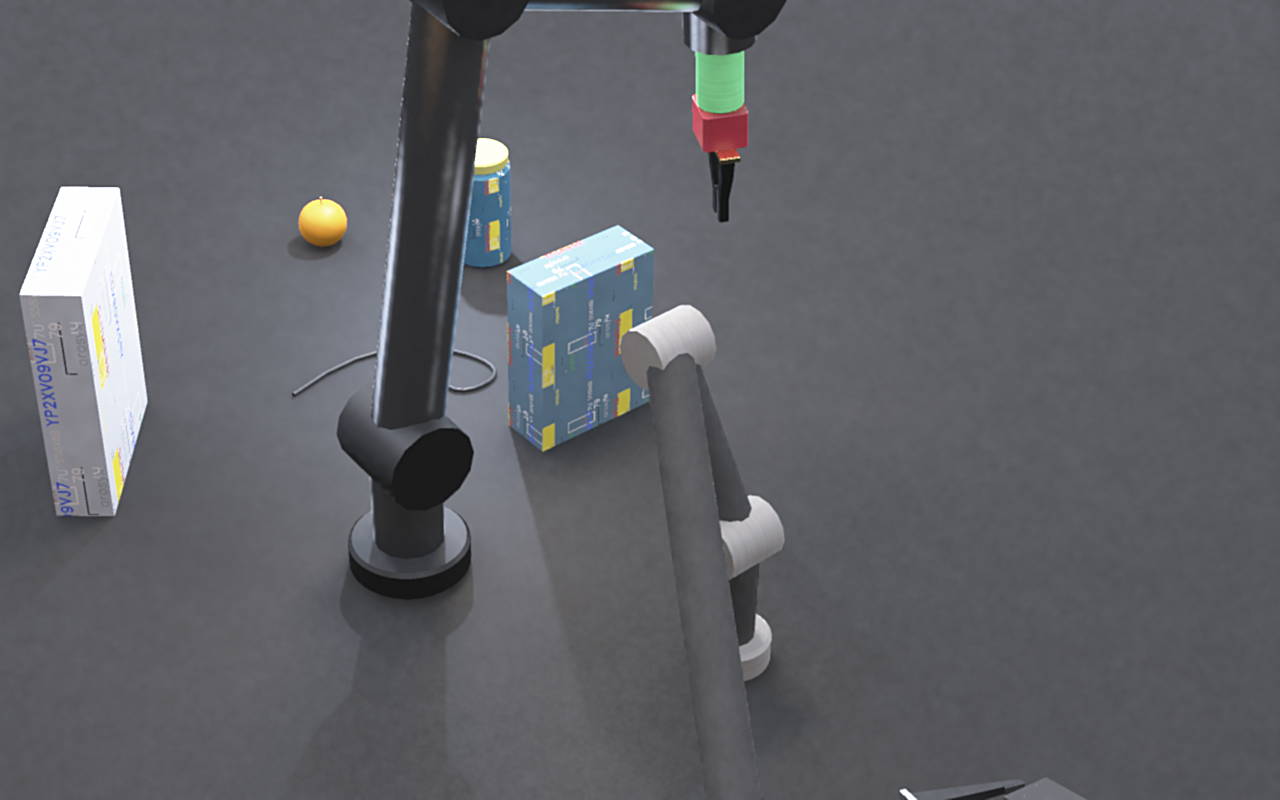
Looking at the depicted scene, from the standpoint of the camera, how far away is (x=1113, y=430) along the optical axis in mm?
2523

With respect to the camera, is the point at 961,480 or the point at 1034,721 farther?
the point at 961,480

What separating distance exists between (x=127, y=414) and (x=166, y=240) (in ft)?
1.444

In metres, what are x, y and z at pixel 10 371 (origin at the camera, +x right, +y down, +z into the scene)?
(-0.726, -0.033, 2.562)

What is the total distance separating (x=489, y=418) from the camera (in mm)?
2512

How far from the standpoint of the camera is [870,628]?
2.244 m

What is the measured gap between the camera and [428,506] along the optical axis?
220.7 centimetres

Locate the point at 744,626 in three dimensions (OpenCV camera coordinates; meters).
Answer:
(0.101, 0.220, 2.153)

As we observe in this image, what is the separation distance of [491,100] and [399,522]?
1031mm

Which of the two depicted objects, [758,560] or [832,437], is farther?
[832,437]

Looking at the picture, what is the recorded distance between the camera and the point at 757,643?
2.170 meters

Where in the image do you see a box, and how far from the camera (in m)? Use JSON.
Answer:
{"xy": [575, 335], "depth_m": 2.406}

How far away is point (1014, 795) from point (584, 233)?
114.2cm

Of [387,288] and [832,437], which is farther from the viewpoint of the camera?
[832,437]

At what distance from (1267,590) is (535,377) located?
804mm

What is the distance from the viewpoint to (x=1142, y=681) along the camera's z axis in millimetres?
2191

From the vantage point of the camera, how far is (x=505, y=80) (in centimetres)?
315.7

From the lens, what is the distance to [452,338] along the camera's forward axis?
214.4cm
